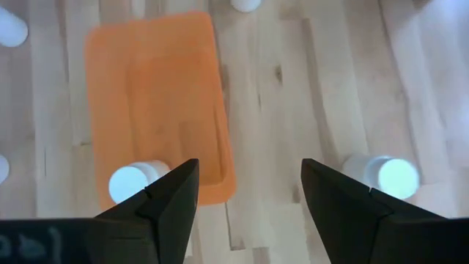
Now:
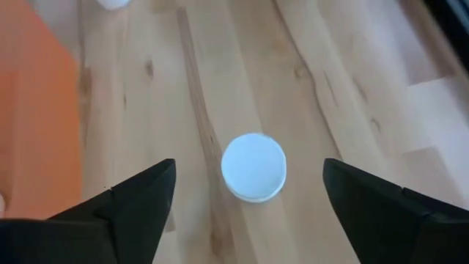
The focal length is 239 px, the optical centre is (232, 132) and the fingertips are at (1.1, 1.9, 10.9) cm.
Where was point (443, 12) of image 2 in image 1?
out of view
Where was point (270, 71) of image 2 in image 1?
[376, 92]
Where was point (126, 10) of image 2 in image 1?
[255, 12]
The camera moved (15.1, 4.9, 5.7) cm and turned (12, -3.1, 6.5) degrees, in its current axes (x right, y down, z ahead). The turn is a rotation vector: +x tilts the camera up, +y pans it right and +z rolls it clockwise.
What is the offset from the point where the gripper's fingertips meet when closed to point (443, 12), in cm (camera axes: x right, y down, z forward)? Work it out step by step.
In image 1: out of view, so can't triangulate
Estimated depth ≈ 22.2 cm
Right of the camera ≈ 19.8 cm
Down from the camera ≈ -11.3 cm
From the fingertips = (right, down, depth) - fingertips = (19.8, -11.3, 22.2) - (1.1, 1.9, 10.9) = (18.7, -13.2, 11.3) cm
Is that point where the fingertips would close? no
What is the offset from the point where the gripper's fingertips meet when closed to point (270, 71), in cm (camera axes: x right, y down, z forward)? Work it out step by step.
In image 1: (376, 92)
Lens distortion: small
Corrected for the turn = (376, 92) rotated by (-12, 3.1, -6.5) degrees = (388, 125)
Parallax in x = 388 - 270 = 118 px
Pixels from centre = 388 - 232 = 156 px
Depth = (focal length × move right - pixels from centre × move ahead) / parallax = (239 × 15.1 - 156 × 5.7) / 118 = (3608.9 - 889.2) / 118 = 2719.7 / 118 = 23.0 cm
Right of the camera = (x - centre x) × depth / focal length = (270 - 232) × 23.0 / 239 = 3.7 cm
Down from the camera = (y - centre y) × depth / focal length = (71 - 132) × 23.0 / 239 = -5.9 cm
From the fingertips = (right, down, depth) - fingertips = (3.7, -5.9, 23.0) - (1.1, 1.9, 10.9) = (2.6, -7.8, 12.1) cm
Is that point where the fingertips would close? no
